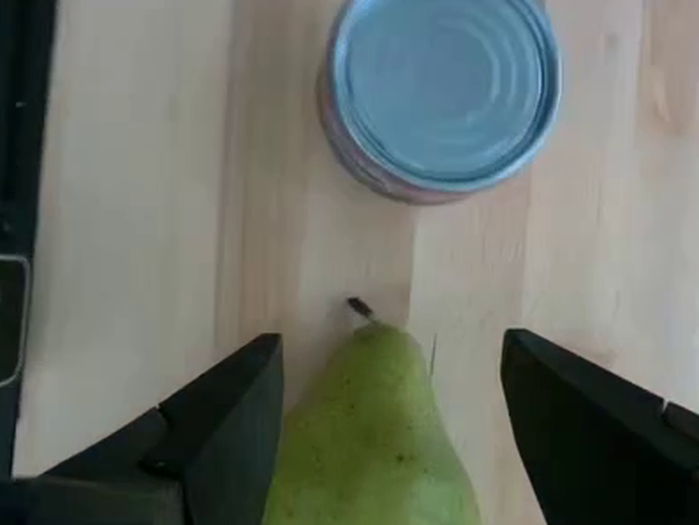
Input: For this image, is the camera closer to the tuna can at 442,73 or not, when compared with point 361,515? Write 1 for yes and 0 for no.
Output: 0
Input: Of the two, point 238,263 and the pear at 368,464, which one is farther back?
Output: point 238,263
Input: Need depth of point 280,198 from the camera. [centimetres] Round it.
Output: 22 centimetres
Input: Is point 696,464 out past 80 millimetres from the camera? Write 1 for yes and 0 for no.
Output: 0
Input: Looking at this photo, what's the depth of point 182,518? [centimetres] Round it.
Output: 6 centimetres
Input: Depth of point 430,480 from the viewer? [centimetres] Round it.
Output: 16 centimetres
